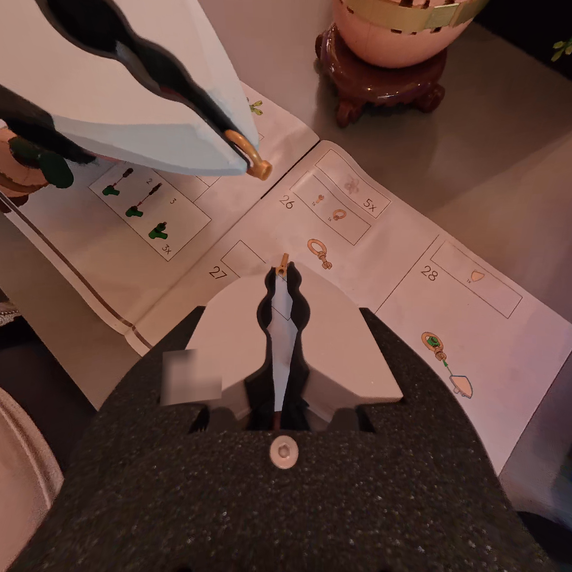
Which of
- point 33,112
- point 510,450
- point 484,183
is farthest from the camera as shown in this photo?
point 484,183

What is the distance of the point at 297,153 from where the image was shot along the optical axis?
16.2 cm

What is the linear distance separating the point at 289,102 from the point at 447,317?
0.585 feet

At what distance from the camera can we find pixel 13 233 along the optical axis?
15.0 cm

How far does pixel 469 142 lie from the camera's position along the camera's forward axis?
16.4 centimetres

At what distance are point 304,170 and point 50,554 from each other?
0.583 feet

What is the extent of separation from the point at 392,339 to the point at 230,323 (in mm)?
56

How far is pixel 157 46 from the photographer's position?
70 mm

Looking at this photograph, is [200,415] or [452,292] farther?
[452,292]

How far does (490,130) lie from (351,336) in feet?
0.63

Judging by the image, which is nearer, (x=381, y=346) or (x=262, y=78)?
(x=381, y=346)

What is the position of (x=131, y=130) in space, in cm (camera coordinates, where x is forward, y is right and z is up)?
(7.2, -4.6, 4.6)

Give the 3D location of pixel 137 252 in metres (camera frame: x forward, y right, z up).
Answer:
(0.147, -0.091, 0.021)

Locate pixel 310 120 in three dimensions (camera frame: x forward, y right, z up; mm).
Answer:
(168, 17, 116)

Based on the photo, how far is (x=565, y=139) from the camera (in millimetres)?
164

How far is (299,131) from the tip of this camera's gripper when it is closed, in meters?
0.10

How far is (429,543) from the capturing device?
0.04 m

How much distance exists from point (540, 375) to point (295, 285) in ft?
0.48

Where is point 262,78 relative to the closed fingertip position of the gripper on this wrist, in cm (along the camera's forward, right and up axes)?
(3.2, -1.5, 14.1)

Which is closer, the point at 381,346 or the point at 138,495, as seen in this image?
the point at 138,495

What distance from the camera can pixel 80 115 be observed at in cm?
6.8

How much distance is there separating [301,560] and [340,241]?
136 millimetres

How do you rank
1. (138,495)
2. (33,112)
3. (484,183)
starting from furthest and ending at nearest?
(484,183) > (33,112) > (138,495)

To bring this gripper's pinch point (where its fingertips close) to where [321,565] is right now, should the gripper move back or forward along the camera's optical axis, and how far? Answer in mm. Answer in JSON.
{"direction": "back", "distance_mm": 107}

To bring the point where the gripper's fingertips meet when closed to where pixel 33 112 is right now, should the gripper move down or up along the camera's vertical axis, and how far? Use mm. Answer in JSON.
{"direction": "up", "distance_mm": 38}

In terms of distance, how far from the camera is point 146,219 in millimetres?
152

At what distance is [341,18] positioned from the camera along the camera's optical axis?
12.5 centimetres
